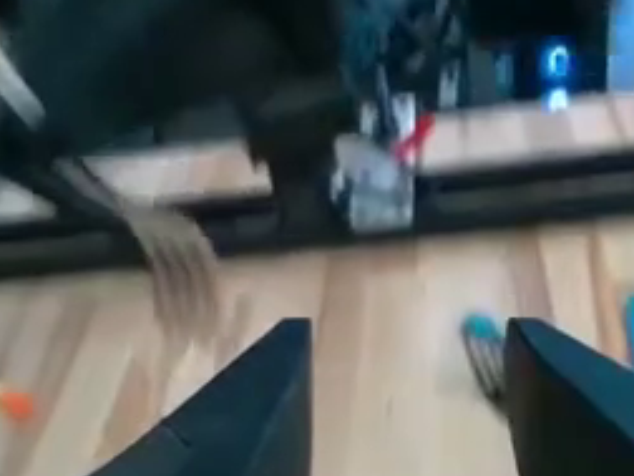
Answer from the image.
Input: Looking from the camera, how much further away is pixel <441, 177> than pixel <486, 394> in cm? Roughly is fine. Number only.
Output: 18
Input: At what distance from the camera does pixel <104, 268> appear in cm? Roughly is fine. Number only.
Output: 72
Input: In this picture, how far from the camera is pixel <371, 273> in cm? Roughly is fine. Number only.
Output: 63
